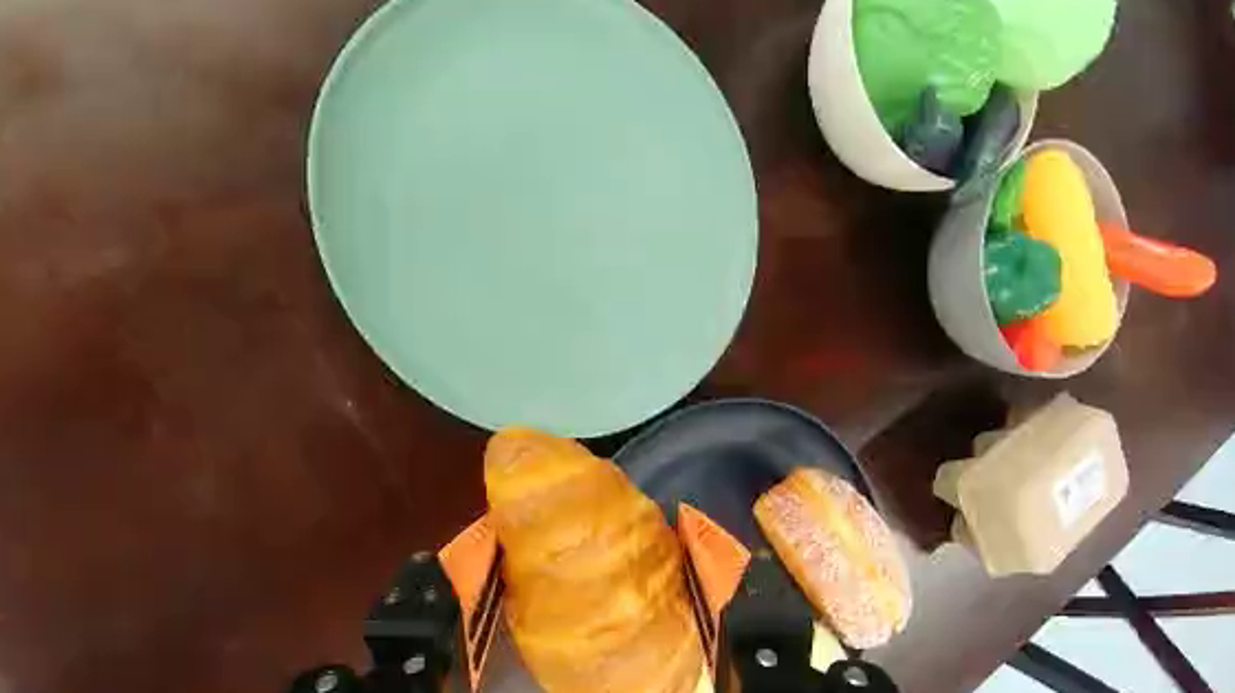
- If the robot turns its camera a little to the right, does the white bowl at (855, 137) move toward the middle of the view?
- yes
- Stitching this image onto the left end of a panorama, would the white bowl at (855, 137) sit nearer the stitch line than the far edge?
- yes
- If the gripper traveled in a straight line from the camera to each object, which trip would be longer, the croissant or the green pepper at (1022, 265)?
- the green pepper
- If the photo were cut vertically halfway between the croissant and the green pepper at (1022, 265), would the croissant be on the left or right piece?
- left
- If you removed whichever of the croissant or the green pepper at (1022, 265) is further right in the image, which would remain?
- the croissant
